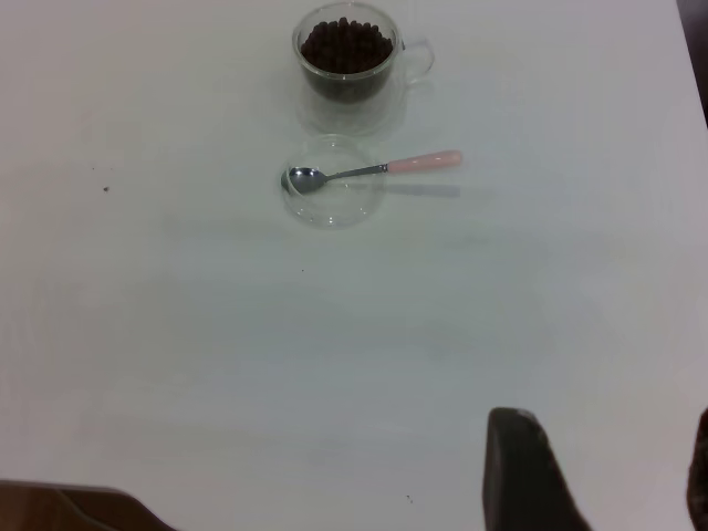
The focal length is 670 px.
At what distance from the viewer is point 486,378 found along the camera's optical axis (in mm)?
482

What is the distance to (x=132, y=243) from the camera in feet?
1.77

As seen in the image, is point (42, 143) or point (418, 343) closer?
point (418, 343)

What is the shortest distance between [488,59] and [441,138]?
0.345 ft

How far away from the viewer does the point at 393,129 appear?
0.59 m

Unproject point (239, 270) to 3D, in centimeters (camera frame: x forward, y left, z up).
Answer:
(52.8, 8.5, 0.1)

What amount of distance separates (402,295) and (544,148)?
0.19 metres

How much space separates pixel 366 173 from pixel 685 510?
1.112 ft

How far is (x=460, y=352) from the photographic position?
0.49m

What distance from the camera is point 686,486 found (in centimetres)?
44.6

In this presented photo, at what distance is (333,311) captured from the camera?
20.06 inches

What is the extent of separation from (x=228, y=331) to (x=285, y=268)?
67mm

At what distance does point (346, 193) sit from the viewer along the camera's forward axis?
1.839 feet

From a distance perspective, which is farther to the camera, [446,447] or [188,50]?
[188,50]

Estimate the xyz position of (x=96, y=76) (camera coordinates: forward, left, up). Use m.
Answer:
(0.628, 0.232, 0.180)

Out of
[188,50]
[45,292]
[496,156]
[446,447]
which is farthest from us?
[188,50]

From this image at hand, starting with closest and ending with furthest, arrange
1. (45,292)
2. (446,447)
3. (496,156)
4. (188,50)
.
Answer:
(446,447) → (45,292) → (496,156) → (188,50)

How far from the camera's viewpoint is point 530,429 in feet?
0.37

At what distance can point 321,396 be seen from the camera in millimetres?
478

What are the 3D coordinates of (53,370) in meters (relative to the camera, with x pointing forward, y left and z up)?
(0.491, 0.213, -0.072)

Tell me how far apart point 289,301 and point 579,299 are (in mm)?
220

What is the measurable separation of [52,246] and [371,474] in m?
0.31

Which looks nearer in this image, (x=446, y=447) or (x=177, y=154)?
(x=446, y=447)
